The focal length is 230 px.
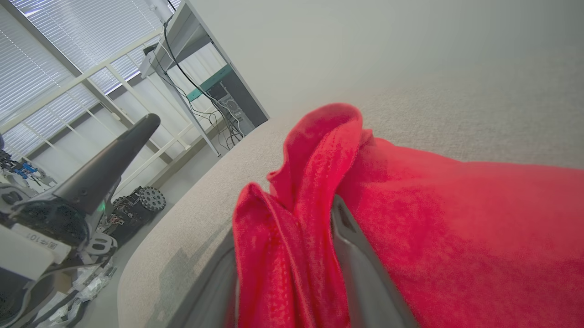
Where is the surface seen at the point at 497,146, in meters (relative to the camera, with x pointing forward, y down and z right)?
(0.156, -0.025, 0.147)

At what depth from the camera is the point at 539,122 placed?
150mm

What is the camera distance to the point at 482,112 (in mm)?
193

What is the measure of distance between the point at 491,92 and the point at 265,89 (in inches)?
28.39

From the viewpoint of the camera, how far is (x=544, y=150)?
0.435 feet

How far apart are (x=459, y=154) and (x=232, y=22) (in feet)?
2.636

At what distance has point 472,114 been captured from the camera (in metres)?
0.199

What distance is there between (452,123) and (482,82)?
0.078 meters

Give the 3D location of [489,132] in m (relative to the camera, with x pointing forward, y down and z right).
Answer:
(0.171, -0.038, 0.154)

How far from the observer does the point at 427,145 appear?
20.1 cm

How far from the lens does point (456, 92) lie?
0.245 meters

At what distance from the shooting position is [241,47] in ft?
2.508

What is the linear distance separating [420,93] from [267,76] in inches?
23.70

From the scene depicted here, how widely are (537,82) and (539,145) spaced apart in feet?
0.319

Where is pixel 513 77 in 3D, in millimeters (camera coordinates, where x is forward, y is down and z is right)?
(210, -102, 218)

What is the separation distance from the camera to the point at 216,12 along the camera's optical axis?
2.383 feet

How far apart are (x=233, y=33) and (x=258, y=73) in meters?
0.148

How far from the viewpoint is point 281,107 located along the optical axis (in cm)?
83.2
